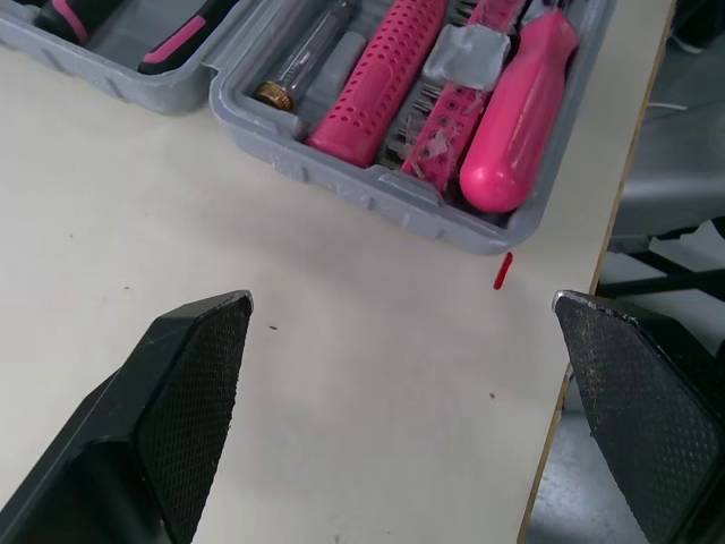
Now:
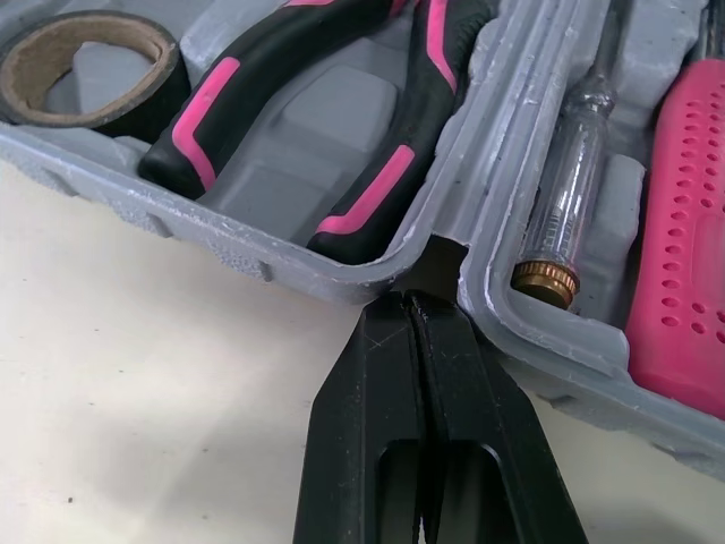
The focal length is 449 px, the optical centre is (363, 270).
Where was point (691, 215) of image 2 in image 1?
[370, 63]
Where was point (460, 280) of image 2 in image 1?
[210, 87]
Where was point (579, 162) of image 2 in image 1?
[315, 32]
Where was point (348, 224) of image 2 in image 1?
[155, 57]
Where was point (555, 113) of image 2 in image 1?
[299, 2]
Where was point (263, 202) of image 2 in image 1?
[119, 51]
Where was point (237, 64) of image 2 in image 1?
out of view
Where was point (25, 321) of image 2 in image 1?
out of view
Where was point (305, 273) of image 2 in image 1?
[126, 81]
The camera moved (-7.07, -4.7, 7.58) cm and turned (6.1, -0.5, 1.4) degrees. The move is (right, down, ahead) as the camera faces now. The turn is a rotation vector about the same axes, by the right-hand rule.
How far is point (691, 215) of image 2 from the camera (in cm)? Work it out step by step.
In image 1: (370, 63)
Lens distortion: small
With the camera's turn undone = (370, 63) rotated by (-6.1, 0.5, -1.4) degrees = (369, 118)
Disparity in x = 369 − 691 = -322 px
Pixels from centre = 369 − 363 = 6 px
Depth = (focal length × move right − pixels from centre × move ahead) ÷ disparity = (449 × (-7.07) − 6 × 7.58) ÷ (-322) = (-3174.43 − 45.48) ÷ (-322) = -3219.91 ÷ (-322) = 10.0 cm
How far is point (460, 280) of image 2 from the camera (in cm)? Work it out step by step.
In image 1: (210, 87)
Lens distortion: small
With the camera's turn undone = (210, 87) rotated by (-6.1, 0.5, -1.4) degrees = (216, 145)
Disparity in x = 216 − 460 = -244 px
Pixels from centre = 216 − 363 = -147 px
Depth = (focal length × move right − pixels from centre × move ahead) ÷ disparity = (449 × (-7.07) − (-147) × 7.58) ÷ (-244) = (-3174.43 − (-1114.26)) ÷ (-244) = -2060.17 ÷ (-244) = 8.4 cm
